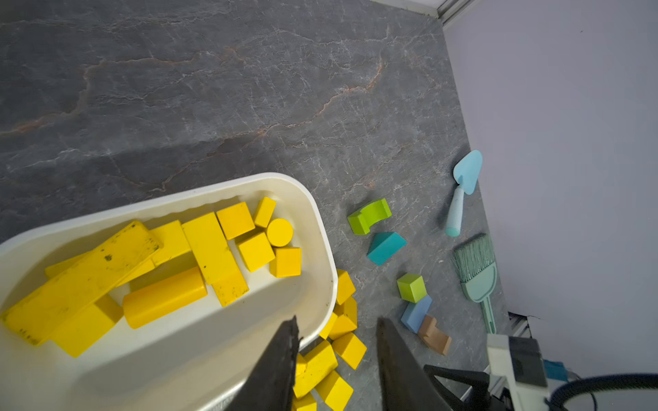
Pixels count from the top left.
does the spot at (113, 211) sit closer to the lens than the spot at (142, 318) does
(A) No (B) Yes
(B) Yes

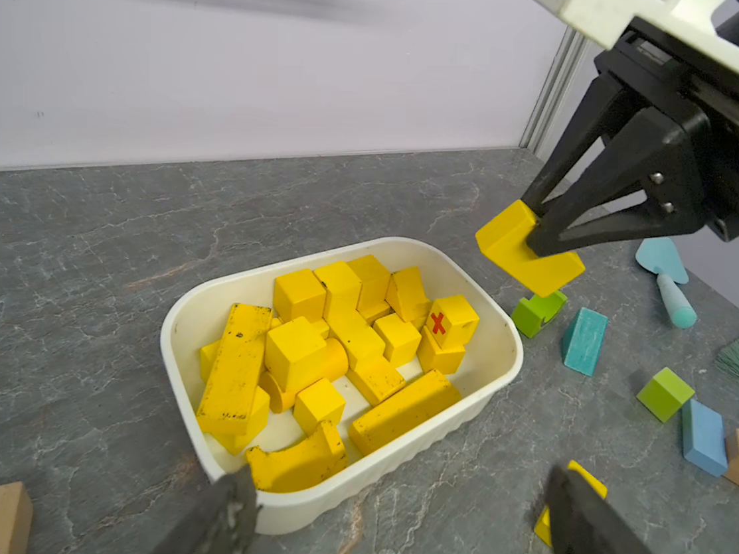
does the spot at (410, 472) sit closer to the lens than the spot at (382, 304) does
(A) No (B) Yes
(B) Yes

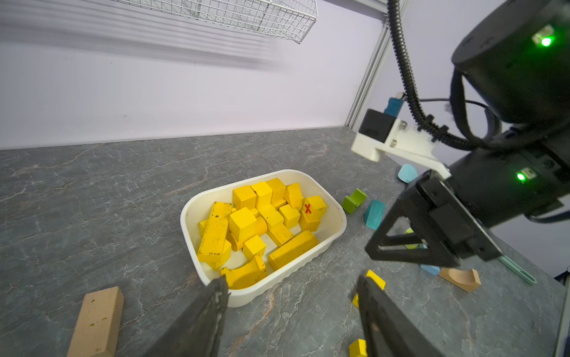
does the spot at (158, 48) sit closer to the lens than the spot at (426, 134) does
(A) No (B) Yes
(A) No

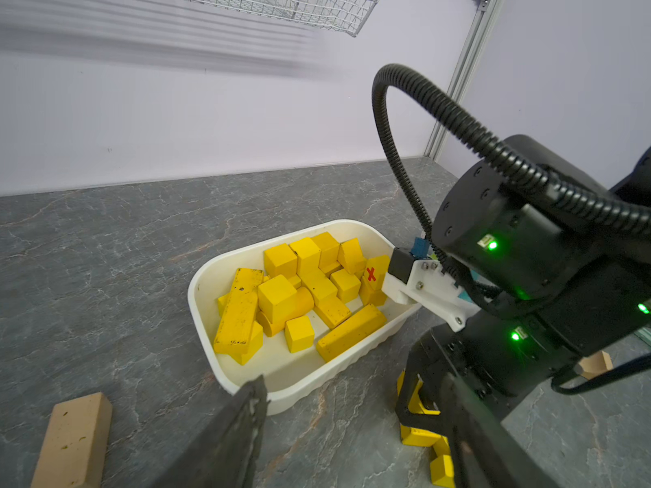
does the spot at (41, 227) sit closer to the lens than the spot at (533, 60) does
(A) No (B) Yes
(B) Yes

